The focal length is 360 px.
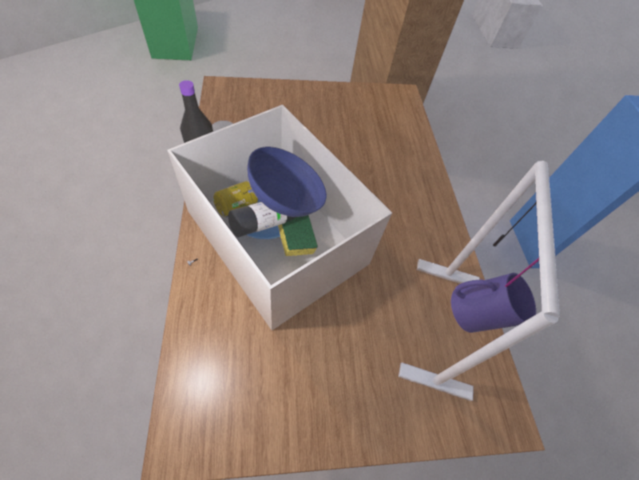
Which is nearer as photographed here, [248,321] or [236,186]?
[248,321]

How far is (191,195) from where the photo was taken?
2.670 feet

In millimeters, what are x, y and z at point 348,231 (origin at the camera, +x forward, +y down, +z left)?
(930, -22, -75)

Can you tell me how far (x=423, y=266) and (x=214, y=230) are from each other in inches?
20.68

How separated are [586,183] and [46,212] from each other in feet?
7.78

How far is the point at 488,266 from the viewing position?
1.78 m

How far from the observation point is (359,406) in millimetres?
747

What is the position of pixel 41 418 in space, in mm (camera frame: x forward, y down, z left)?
(1256, 617, 964)

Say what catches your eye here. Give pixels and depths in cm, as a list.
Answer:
- bowl (285,182): 84.6 cm
- sponge (298,237): 85.7 cm
- mug (493,303): 60.8 cm
- jar (234,198): 87.1 cm

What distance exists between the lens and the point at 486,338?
0.86m

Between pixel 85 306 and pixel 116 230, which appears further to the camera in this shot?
pixel 116 230

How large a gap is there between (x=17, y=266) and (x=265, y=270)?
1323 mm

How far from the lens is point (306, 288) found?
0.75m

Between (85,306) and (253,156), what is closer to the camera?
(253,156)

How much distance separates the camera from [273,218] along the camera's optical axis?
2.624ft

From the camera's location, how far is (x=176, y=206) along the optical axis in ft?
5.86

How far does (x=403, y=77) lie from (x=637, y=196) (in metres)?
1.65

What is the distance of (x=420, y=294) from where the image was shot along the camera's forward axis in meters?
0.90
